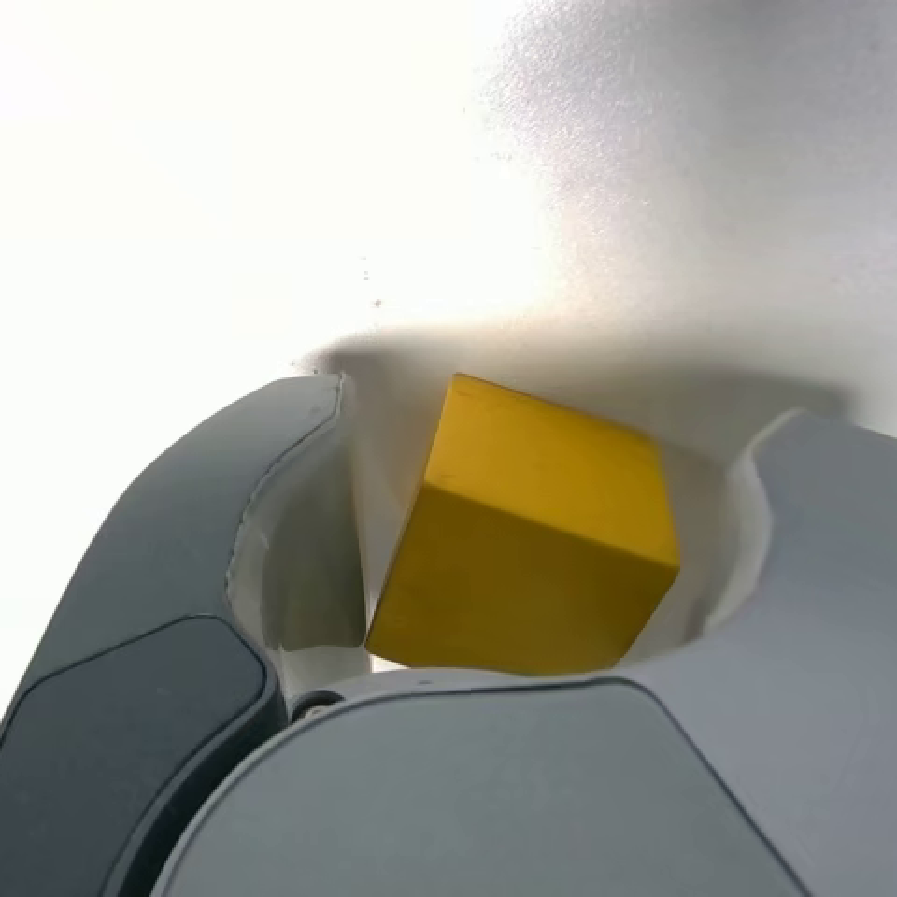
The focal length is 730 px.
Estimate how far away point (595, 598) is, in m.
0.112
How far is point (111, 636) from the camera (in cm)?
7.4
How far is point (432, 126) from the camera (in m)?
0.119
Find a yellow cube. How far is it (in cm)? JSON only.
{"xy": [531, 535], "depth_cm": 10.9}
